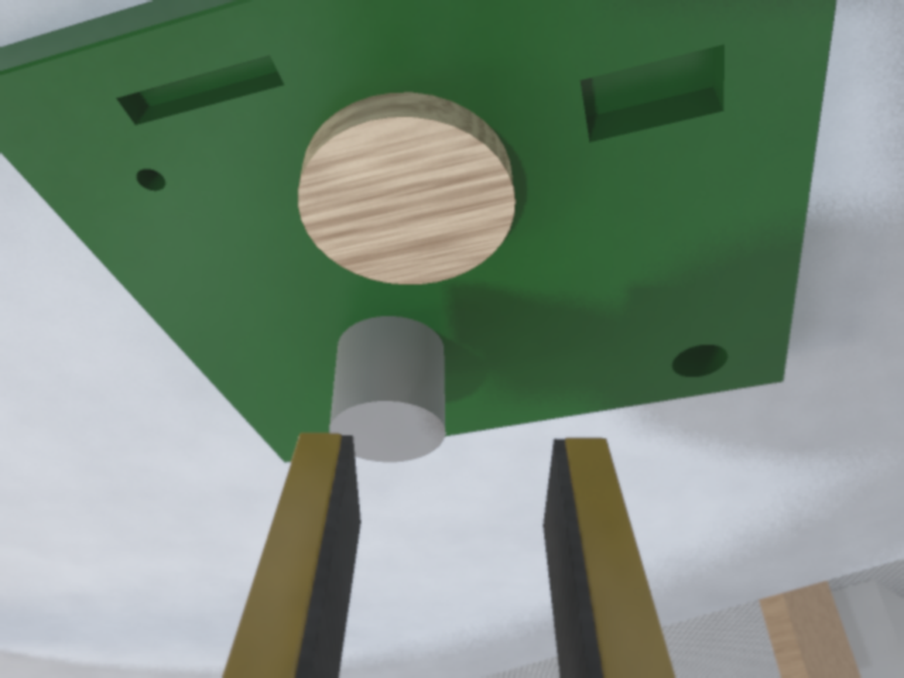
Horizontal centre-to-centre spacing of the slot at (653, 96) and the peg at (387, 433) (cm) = 8.3 cm
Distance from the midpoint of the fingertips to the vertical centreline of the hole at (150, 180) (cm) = 5.6 cm
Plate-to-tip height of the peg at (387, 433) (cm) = 2.3 cm
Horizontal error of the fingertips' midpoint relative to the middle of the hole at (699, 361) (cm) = 7.4 cm
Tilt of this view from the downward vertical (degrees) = 51°
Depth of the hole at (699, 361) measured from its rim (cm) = 0.8 cm
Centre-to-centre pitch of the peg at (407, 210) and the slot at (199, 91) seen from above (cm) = 3.8 cm
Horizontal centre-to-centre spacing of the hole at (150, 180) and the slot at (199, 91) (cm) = 2.2 cm
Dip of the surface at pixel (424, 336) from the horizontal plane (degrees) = 90°
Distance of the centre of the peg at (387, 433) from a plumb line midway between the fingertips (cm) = 3.7 cm
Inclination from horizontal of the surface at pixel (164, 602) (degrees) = 0°
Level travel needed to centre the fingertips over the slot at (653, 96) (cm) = 4.7 cm
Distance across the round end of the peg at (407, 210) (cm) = 3.8 cm
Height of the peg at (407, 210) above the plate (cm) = 0.7 cm
